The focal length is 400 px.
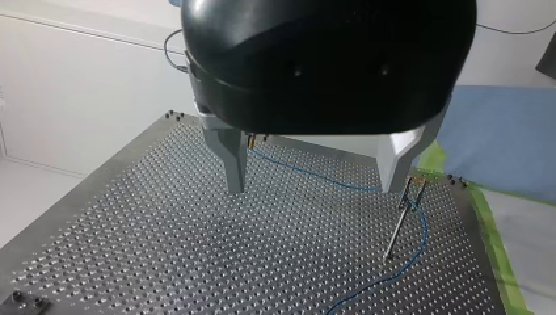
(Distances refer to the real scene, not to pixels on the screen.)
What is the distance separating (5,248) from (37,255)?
0.05 metres

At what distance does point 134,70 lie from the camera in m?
1.57

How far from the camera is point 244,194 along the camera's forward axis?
0.82 m

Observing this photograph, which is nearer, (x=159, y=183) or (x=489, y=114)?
(x=159, y=183)

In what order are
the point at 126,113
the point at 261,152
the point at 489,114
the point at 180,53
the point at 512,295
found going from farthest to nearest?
1. the point at 126,113
2. the point at 180,53
3. the point at 489,114
4. the point at 261,152
5. the point at 512,295

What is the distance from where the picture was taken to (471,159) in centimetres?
123.8

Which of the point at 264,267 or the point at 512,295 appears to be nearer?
the point at 264,267

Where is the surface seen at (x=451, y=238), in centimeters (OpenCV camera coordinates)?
(34.4, 13.9, 81.4)

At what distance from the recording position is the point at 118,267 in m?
0.60

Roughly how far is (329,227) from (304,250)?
0.09m

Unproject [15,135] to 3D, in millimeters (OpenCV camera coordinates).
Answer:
(-1235, -157, 1844)

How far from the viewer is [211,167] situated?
0.89 m

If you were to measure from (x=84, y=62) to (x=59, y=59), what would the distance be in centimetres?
10.8

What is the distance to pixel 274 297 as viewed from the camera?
59.9 centimetres

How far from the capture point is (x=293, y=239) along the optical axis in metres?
0.72

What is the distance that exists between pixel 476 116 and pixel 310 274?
966mm

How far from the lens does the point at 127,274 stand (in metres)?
0.59
